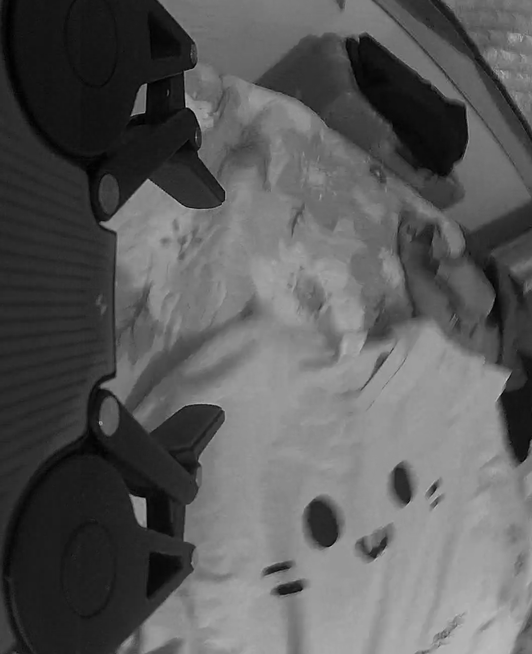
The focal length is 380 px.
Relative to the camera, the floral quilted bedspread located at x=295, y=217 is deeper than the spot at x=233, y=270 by 104 mm.
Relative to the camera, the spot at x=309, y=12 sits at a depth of 611 mm.
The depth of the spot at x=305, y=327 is 380 mm.
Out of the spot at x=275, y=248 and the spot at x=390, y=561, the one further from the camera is the spot at x=275, y=248.
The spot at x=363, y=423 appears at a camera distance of 362 mm.
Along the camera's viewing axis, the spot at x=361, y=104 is 562 mm out.
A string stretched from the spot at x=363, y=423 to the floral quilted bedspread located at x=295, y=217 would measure 256 mm.
